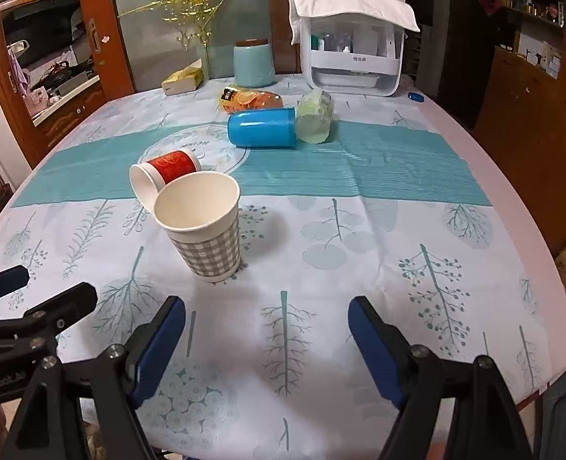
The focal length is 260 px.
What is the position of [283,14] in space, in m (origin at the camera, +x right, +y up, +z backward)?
(0.017, 0.687, -0.596)

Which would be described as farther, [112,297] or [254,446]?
[112,297]

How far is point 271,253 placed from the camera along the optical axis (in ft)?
0.860

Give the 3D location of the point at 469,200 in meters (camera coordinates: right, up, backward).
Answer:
(0.289, 0.045, -0.315)

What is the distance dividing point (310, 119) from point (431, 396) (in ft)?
1.254

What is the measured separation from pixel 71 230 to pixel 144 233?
147mm

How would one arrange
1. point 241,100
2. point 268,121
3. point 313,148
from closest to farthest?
point 268,121
point 313,148
point 241,100

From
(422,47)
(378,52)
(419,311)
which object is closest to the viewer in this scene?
(419,311)

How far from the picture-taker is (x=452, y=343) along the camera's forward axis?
0.614 feet

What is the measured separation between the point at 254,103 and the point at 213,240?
0.324 m

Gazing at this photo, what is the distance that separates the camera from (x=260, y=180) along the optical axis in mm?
340

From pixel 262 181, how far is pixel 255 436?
0.294 meters

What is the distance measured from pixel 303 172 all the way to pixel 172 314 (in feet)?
0.940

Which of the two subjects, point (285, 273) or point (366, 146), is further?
point (366, 146)

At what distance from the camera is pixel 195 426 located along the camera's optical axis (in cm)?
14.8

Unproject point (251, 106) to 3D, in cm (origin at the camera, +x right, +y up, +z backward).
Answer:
(-5.3, 22.3, -41.8)

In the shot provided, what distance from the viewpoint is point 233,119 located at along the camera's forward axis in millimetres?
357

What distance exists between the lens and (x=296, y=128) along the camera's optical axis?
382 millimetres

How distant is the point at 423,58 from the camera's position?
7.077ft

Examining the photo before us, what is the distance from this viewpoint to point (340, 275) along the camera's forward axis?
24.3 cm

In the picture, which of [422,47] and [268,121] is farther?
[422,47]

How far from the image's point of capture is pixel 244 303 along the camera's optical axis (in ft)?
0.735

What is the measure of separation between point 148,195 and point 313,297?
0.783 ft
